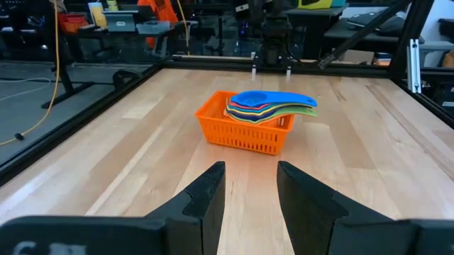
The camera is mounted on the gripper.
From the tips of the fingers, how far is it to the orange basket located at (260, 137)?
244 millimetres
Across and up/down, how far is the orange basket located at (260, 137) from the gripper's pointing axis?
right: 37 millimetres / down: 75 millimetres
